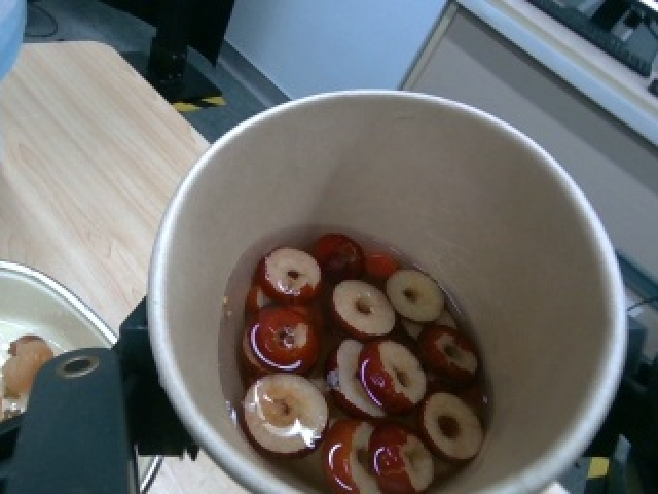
what depth is the cup @ (463, 186) at -> The cup @ (463, 186) sits about 10 cm away.
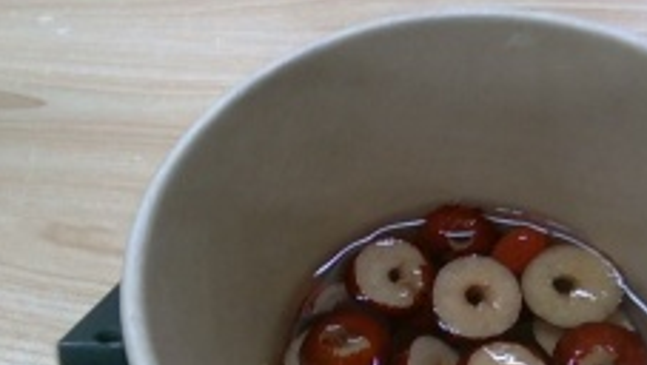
what depth is the tan paper cup @ (485, 135) at -> The tan paper cup @ (485, 135) sits about 10 cm away.
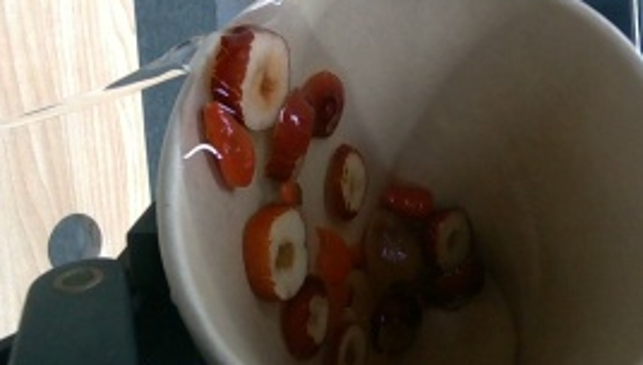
what depth is the cup @ (572, 166) at -> The cup @ (572, 166) sits about 9 cm away.
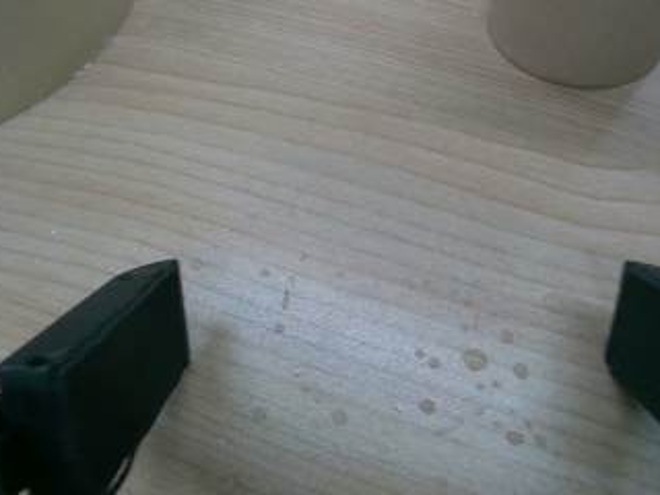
what depth is the spot at (355, 229) at -> The spot at (355, 229) sits about 11 cm away.
